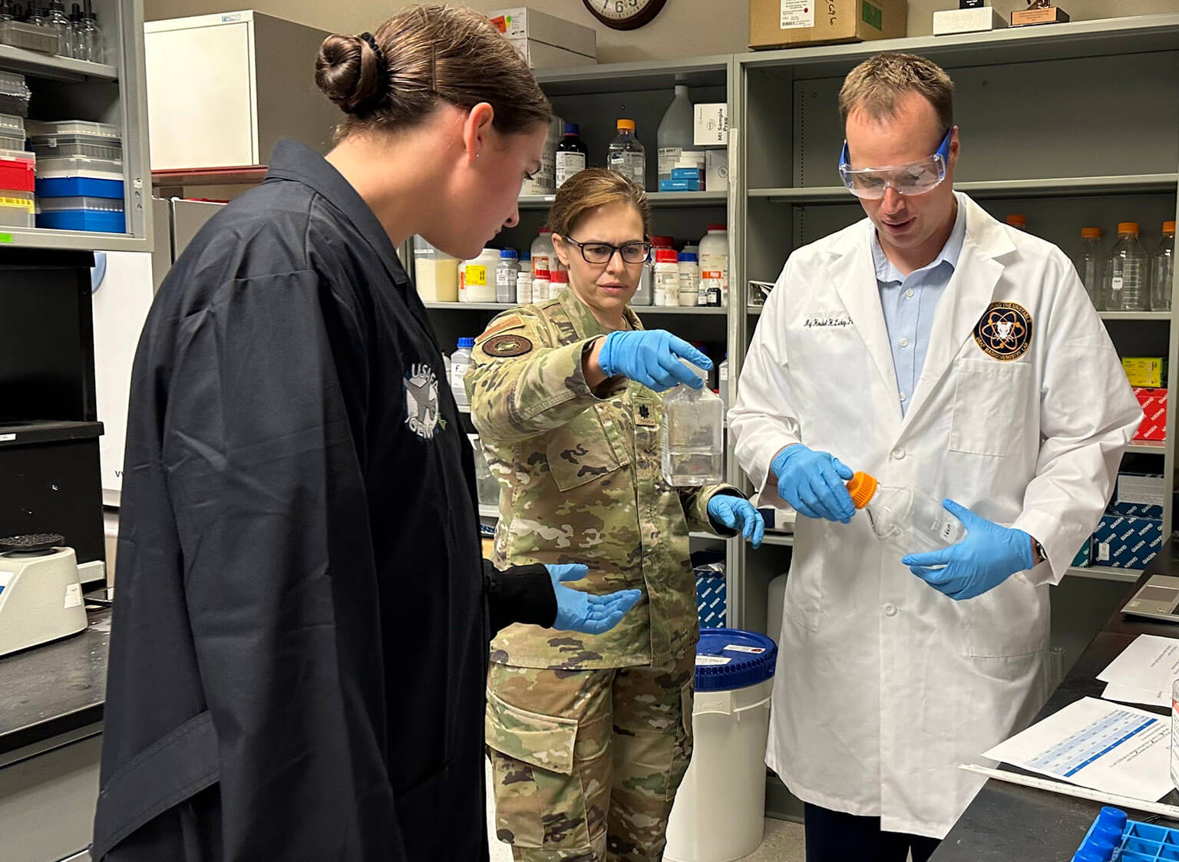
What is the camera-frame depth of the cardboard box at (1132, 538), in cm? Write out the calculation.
Opposite edges: (1092, 541), (1163, 540)
Real span parallel to the image plane ≈ 18.6 cm
Span in the image = √((1163 - 1092)² + (541 - 540)²) = 71 px
Focal length ≈ 1080 px
Distance = focal length · real span / span in the image = 1080 · 18.6 / 71 = 282.9 cm
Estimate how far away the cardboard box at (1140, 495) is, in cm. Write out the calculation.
Opposite edges: (1113, 495), (1164, 495)
Real span parallel to the image plane ≈ 13.2 cm
Span in the image = 1164 - 1113 = 51 px
Distance = focal length · real span / span in the image = 1080 · 13.2 / 51 = 279.5 cm
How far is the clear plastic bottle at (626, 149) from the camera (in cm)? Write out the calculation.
Opposite edges: (630, 119), (630, 181)
Real span parallel to the image plane ≈ 18.9 cm
Span in the image = 181 - 119 = 62 px
Distance = focal length · real span / span in the image = 1080 · 18.9 / 62 = 329.2 cm
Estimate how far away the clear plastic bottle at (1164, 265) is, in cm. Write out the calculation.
Opposite edges: (1164, 221), (1160, 311)
Real span parallel to the image plane ≈ 23.9 cm
Span in the image = √((1164 - 1160)² + (311 - 221)²) = 90 px
Distance = focal length · real span / span in the image = 1080 · 23.9 / 90 = 286.8 cm
